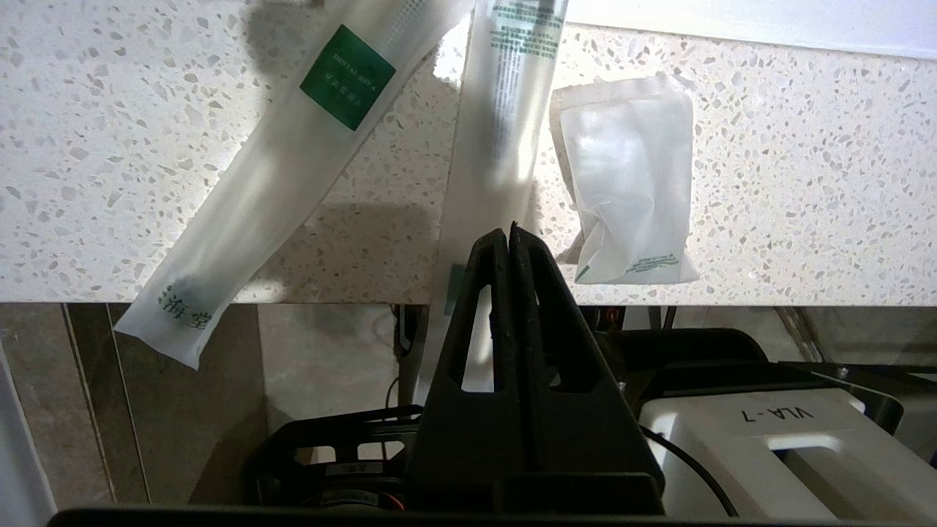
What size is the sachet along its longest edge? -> around 8.6cm
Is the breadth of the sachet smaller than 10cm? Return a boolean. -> true
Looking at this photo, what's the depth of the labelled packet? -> around 18.2cm
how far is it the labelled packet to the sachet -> around 13.4cm
